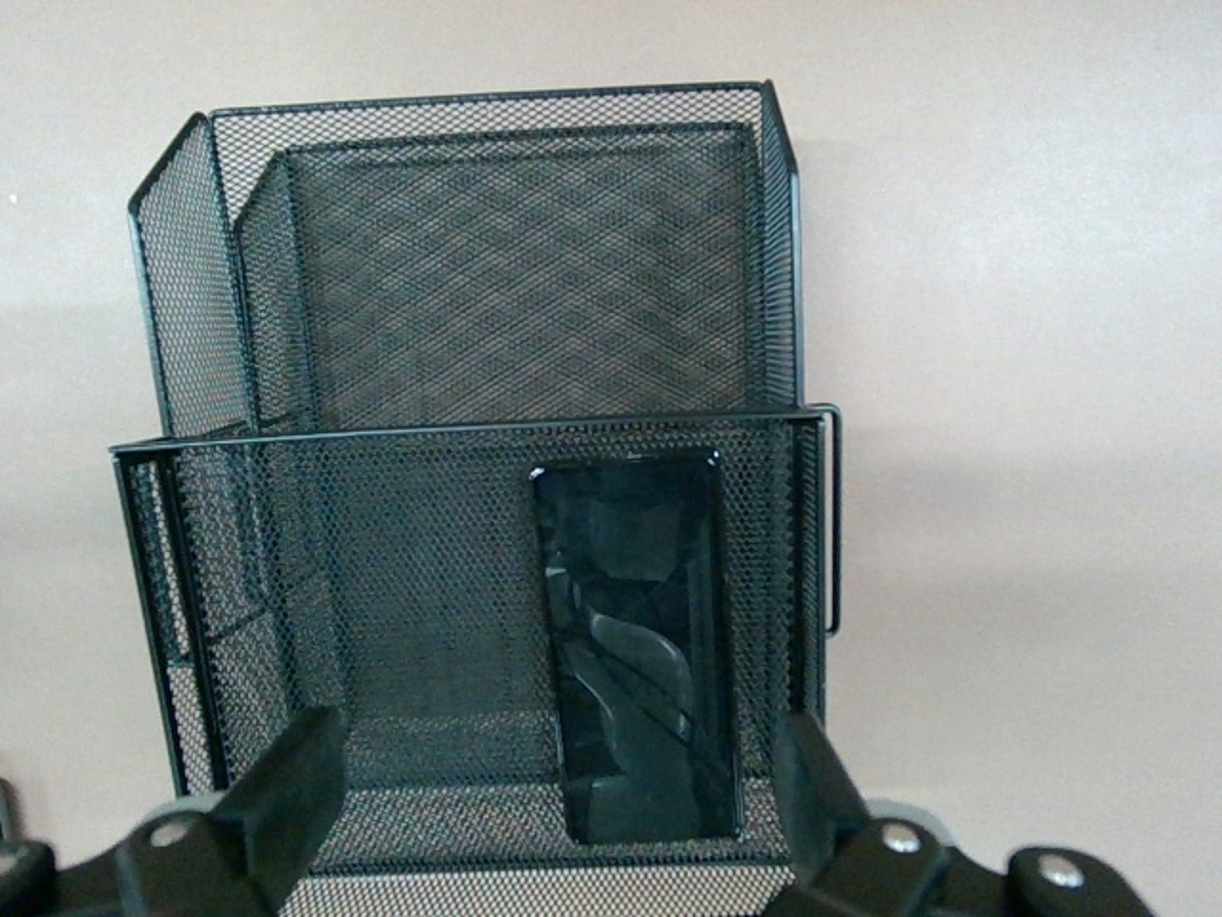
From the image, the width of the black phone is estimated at 6.7 centimeters.
